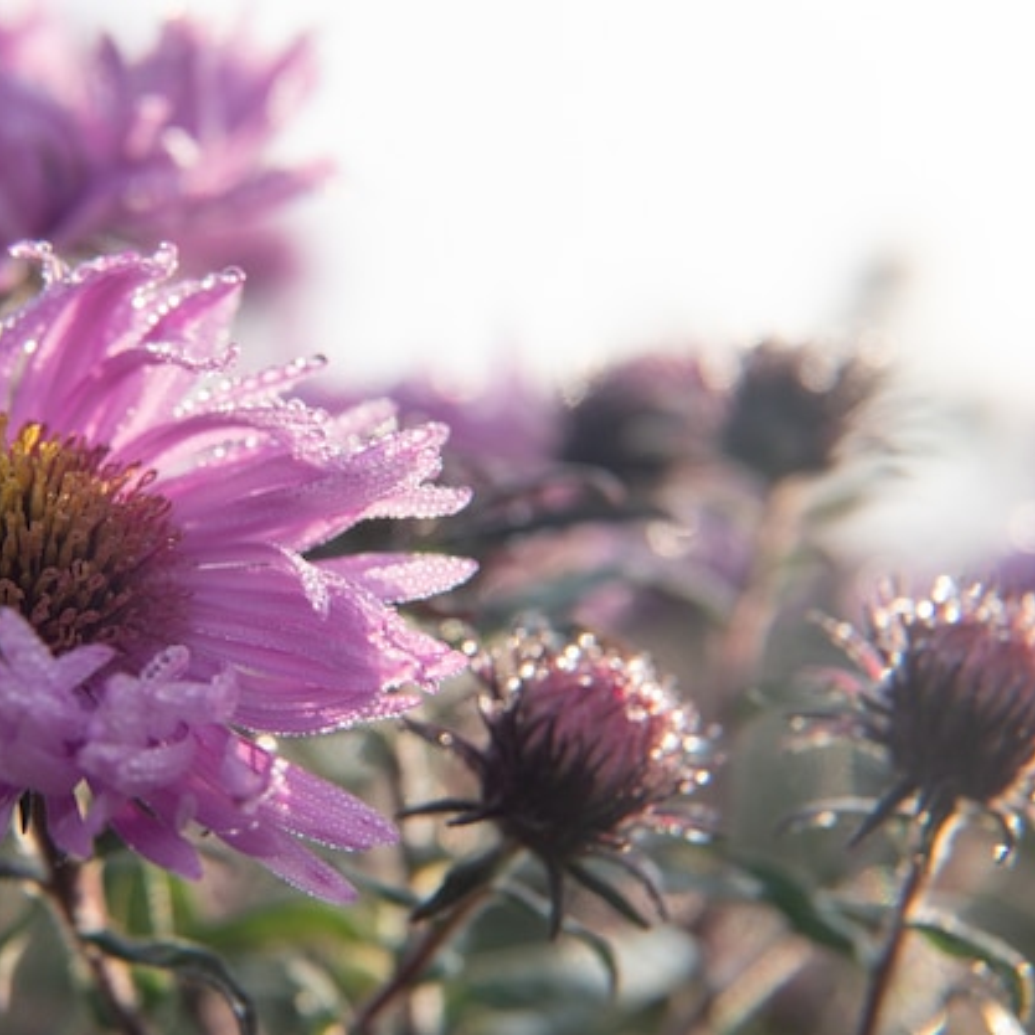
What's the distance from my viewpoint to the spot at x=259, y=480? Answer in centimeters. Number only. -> 11.5
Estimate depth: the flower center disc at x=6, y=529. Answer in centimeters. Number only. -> 11.6
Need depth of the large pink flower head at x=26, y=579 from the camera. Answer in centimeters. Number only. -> 11.4
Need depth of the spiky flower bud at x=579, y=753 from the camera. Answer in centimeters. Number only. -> 11.1
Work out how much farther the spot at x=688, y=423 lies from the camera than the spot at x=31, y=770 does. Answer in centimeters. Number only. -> 7.1
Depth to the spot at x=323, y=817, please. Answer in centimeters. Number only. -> 10.3
